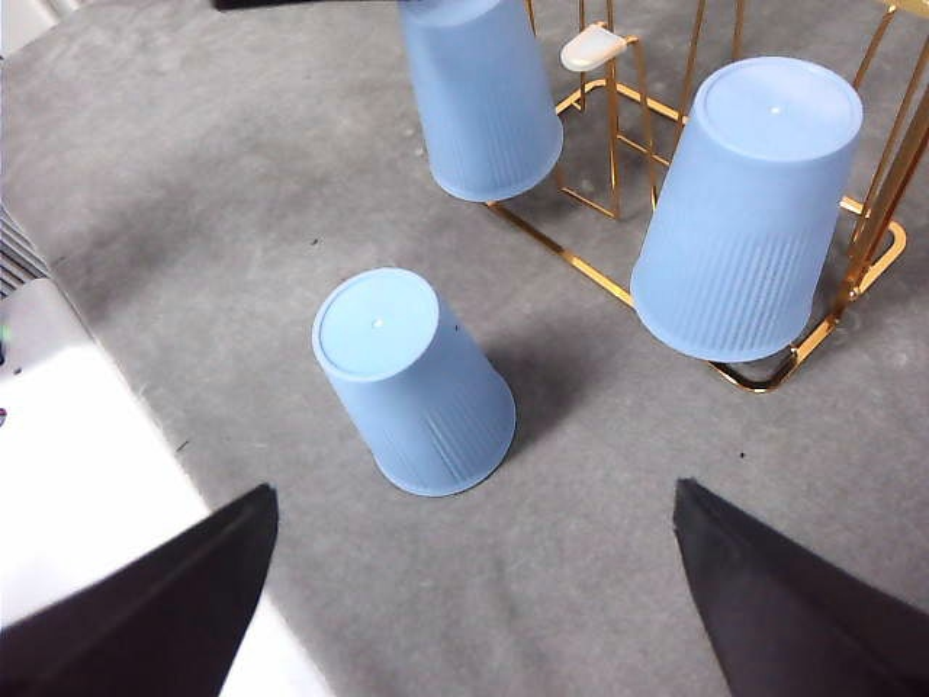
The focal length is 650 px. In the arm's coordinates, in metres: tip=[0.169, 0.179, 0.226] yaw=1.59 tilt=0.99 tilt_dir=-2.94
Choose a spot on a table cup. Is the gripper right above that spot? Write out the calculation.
Table cup: pixel (414, 384)
Going straight down, the gripper lands at: (598, 670)
Gap right in the picture ≈ -0.053 m
Gap up in the picture ≈ 0.090 m
Picture right, in the arm's axes = (cos(yaw), sin(yaw)) = (cos(1.59), sin(1.59)) = (-0.019, 1.000)
Picture up, in the arm's axes = (-sin(yaw), cos(yaw)) = (-1.000, -0.019)
Move = gap right × picture right + gap up × picture up = -0.053 × (-0.019, 1.000) + 0.090 × (-1.000, -0.019) = (-0.089, -0.055) m
Goal = tip + move = (0.169, 0.179) + (-0.089, -0.055) = (0.080, 0.124) m
Distance to move = √((-0.089)² + (-0.055)²) = 0.105 m
Lined up (within 0.02 m)? 0.105 ≥ 0.02, so no
